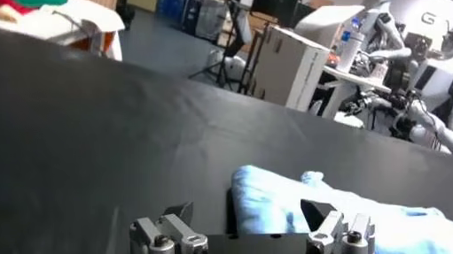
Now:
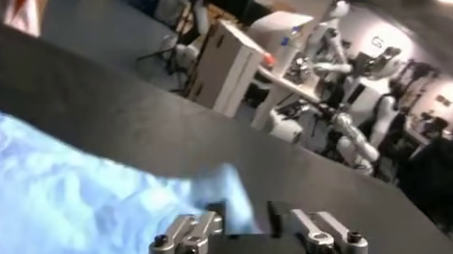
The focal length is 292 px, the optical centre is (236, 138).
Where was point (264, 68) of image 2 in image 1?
[328, 66]
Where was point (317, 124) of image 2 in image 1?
[376, 116]
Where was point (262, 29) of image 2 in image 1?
[311, 28]
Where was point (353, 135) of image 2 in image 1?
[431, 122]
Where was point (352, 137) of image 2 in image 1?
[430, 124]
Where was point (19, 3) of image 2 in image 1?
[107, 43]
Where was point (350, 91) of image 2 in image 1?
[417, 76]
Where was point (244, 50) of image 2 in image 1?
[309, 51]
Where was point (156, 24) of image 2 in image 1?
[199, 41]
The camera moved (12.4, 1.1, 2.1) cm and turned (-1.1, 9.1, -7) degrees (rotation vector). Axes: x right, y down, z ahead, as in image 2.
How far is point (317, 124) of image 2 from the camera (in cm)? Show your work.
Same point in image 1: (376, 116)
Lens distortion: small
With the camera's turn undone = (376, 116) rotated by (1.1, -9.1, 7) degrees = (325, 125)
Parallax in x = 325 - 317 = 8 px, too small to triangulate
Depth ~ 454.2 cm
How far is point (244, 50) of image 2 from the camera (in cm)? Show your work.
Same point in image 1: (309, 51)
Lens distortion: small
With the camera's turn undone = (309, 51) rotated by (1.1, -9.1, 7) degrees = (272, 54)
Parallax in x = 272 - 244 = 28 px
Pixels from centre = 272 - 236 = 36 px
Depth = (focal length * move right - pixels from centre * move ahead) / parallax = (292 * 12.4 - 36 * 2.1) / 28 = (3620.8 - 75.6) / 28 = 3545.2 / 28 = 126.6 cm
